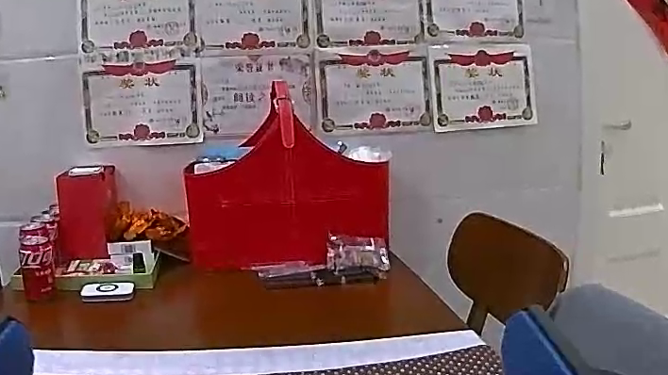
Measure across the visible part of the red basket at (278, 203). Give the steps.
True span: about 41.2 cm
Edges: (184, 180), (389, 166)
Span in pixels = sqrt((389 - 184)^2 + (180 - 166)^2) = 205 px
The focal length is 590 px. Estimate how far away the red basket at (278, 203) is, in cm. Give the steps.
Distance = focal length * true span / span in pixels = 590 * 41.2 / 205 = 118.6 cm
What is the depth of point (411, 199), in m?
1.38
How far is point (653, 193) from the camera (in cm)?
153.3
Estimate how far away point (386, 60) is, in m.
1.34
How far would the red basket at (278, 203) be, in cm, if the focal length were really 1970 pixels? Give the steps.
Distance = focal length * true span / span in pixels = 1970 * 41.2 / 205 = 395.9 cm
